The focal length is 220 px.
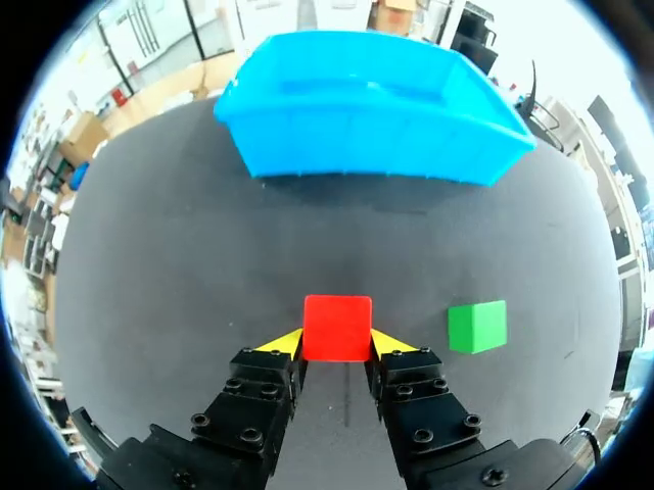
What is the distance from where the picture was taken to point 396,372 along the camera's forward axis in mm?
63

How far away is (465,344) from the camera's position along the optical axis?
107 millimetres

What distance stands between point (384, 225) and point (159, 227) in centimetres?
18.8

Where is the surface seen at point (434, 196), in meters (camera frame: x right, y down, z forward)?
(0.079, -0.043, 0.157)

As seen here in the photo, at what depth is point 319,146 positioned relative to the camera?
0.425 feet

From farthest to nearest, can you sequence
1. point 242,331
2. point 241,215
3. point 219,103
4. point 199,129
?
point 199,129
point 241,215
point 242,331
point 219,103

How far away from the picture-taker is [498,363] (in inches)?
4.64

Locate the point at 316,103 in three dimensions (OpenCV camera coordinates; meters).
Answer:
(-0.010, -0.076, 0.093)

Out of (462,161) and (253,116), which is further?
(462,161)

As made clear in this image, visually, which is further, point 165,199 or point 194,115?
point 194,115

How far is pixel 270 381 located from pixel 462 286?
5.42 inches

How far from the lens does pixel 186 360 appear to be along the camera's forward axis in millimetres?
111

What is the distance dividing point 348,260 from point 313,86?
0.673 feet

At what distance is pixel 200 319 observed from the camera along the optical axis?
0.123 metres

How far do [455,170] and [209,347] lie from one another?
22.7 centimetres

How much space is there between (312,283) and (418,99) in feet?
0.788

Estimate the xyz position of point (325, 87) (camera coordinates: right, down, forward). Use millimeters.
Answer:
(-12, -185, 194)

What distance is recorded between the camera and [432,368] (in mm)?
63

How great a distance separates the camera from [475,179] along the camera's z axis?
15.6 centimetres

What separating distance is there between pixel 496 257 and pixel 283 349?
0.564ft

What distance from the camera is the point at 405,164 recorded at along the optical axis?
148mm

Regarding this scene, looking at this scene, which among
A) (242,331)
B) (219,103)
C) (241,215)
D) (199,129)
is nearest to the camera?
(219,103)

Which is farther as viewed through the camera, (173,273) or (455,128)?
(173,273)
